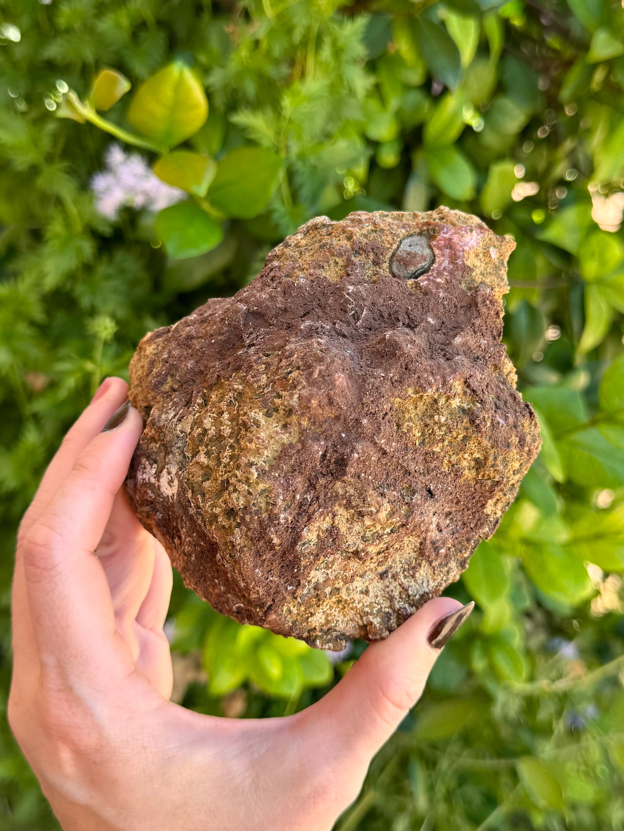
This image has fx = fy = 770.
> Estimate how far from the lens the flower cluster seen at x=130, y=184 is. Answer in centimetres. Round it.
35 cm
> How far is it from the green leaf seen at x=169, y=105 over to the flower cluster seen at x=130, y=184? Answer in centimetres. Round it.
5 cm
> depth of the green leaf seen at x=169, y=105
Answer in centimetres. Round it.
31 cm
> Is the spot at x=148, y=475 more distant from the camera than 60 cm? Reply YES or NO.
NO
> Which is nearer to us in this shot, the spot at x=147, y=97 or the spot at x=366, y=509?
the spot at x=366, y=509
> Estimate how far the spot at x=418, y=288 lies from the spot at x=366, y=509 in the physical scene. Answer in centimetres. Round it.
8 cm
